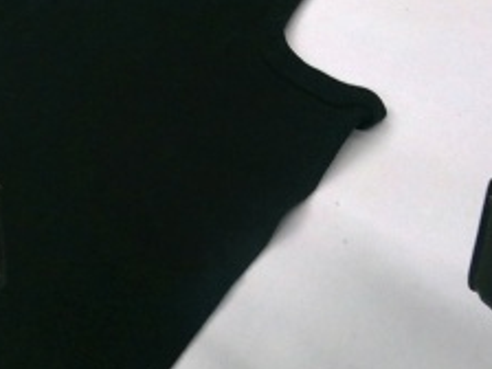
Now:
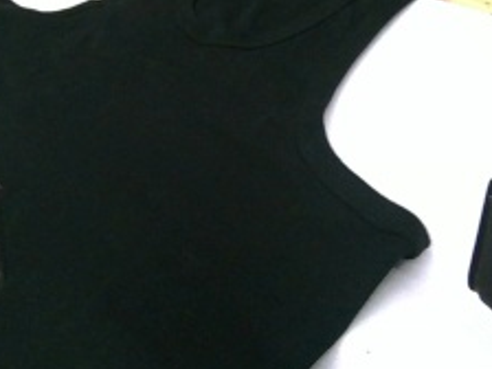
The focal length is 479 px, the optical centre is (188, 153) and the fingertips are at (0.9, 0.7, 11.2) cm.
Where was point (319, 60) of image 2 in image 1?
out of view
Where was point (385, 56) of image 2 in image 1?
out of view
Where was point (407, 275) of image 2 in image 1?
[367, 141]
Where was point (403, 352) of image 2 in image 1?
[368, 199]
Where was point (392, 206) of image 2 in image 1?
[349, 87]
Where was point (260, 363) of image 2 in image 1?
[238, 220]
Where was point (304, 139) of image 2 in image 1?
[267, 48]
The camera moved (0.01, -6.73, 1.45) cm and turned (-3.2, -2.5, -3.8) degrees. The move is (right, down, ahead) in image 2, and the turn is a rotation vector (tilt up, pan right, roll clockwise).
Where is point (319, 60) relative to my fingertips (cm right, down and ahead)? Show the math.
In image 1: out of view, so can't triangulate
Depth by eye ≈ 30.9 cm
Right of the camera = (x − centre x) × depth / focal length = (319 − 188) × 30.9 / 479 = 8.5 cm
Down from the camera = (y − centre y) × depth / focal length = (60 − 153) × 30.9 / 479 = -6.0 cm
From the fingertips = (right, down, depth) − fingertips = (8.5, -6.0, 30.9) − (0.9, 0.7, 11.2) = (7.6, -6.7, 19.7) cm
If I closed now, would that point be between the fingertips? no
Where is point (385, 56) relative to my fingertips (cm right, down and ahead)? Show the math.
In image 1: out of view, so can't triangulate
Depth by eye ≈ 30.7 cm
Right of the camera = (x − centre x) × depth / focal length = (385 − 188) × 30.7 / 479 = 12.6 cm
Down from the camera = (y − centre y) × depth / focal length = (56 − 153) × 30.7 / 479 = -6.2 cm
From the fingertips = (right, down, depth) − fingertips = (12.6, -6.2, 30.7) − (0.9, 0.7, 11.2) = (11.7, -6.9, 19.5) cm
If I closed now, would that point be between the fingertips? no
